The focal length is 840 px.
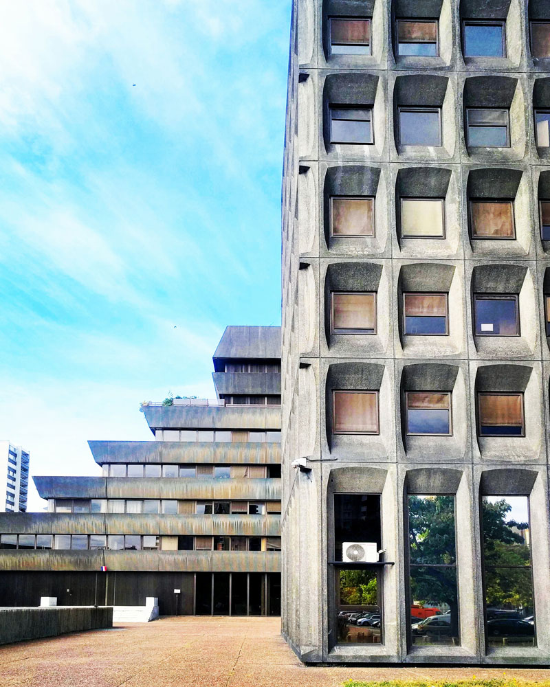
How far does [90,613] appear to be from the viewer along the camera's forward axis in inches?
1528

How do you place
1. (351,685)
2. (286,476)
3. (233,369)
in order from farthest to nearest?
(233,369) → (286,476) → (351,685)

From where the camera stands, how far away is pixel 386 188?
26.3m

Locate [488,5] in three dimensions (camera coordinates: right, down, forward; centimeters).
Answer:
(696, -1101, 2744)

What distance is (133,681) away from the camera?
764 inches

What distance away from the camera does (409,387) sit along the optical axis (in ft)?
83.2

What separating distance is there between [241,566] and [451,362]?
1493 inches

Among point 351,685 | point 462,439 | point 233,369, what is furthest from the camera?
point 233,369

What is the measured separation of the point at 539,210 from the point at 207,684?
667 inches

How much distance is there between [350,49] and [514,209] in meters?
7.45

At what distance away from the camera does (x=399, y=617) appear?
23.2 meters

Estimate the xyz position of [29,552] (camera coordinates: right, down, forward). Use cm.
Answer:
(-1729, 1473, 5922)

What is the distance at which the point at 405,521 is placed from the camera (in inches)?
945

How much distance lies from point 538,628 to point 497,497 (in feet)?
12.2

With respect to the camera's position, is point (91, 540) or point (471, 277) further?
point (91, 540)

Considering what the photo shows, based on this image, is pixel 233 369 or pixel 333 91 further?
pixel 233 369

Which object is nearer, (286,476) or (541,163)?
(541,163)

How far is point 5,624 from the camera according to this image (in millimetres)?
27172

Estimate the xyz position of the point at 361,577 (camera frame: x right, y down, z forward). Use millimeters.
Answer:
(2449, 6592, 23703)

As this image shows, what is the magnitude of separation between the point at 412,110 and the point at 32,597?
46.0 m

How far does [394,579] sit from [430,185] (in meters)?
12.1

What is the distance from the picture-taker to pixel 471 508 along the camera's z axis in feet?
79.0

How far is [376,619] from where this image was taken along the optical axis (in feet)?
77.0
